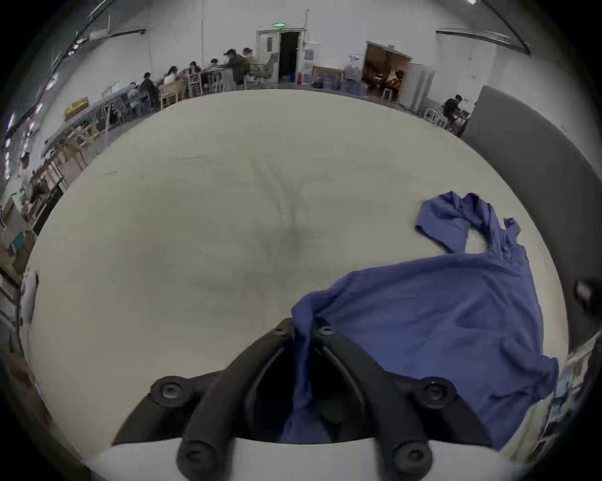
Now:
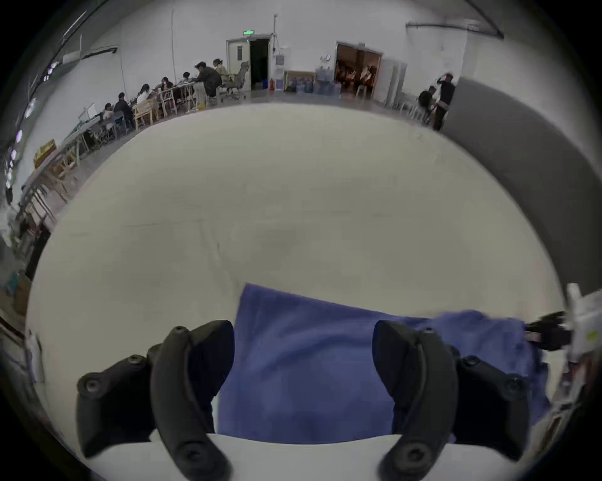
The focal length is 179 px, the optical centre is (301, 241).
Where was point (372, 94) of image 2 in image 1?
[398, 97]
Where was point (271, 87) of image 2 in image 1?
[298, 80]
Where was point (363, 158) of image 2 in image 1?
[391, 135]
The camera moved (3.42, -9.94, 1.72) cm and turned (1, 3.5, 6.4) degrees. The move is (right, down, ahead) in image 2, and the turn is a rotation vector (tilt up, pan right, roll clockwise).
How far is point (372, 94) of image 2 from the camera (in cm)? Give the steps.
In image 1: (398, 97)
Lens distortion: too large to triangulate
Depth by eye ≈ 475.3 cm
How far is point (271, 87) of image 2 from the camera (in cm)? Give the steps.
In image 1: (298, 80)
Lens distortion: too large to triangulate
Depth by eye ≈ 433.6 cm
